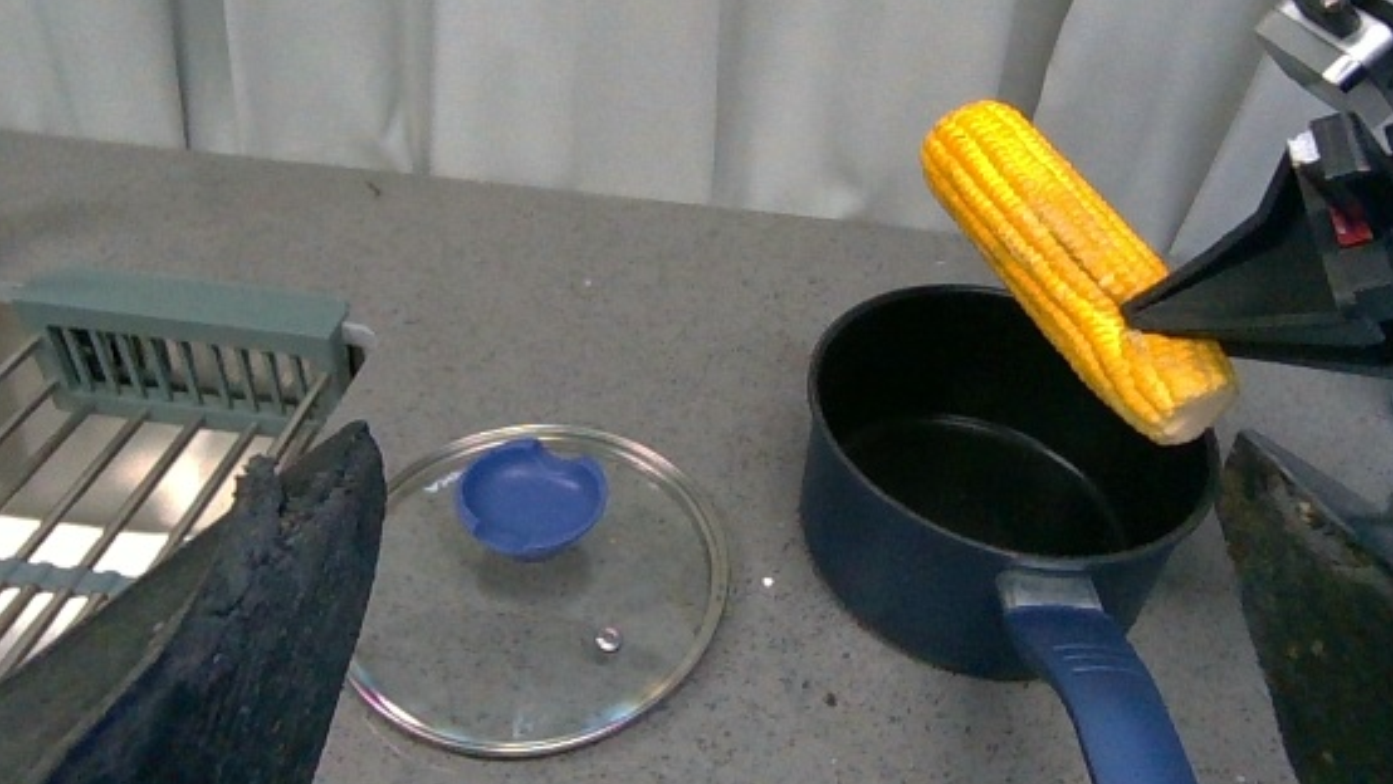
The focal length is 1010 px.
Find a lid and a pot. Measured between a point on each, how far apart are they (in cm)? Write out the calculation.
Lid: pixel (587, 606), depth: about 42.4 cm
Pot: pixel (994, 523), depth: about 47.5 cm
Offset in the image plane: about 18.8 cm
Depth offset = 47.5 - 42.4 = 5.1 cm
Distance = sqrt(offset in the image plane^2 + depth offset^2) = sqrt(18.8^2 + 5.1^2) = 19.5 cm
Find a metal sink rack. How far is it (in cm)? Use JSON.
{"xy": [144, 385], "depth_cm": 62.2}
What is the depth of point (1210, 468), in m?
0.40
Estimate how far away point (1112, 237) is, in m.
0.35
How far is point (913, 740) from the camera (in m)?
0.38
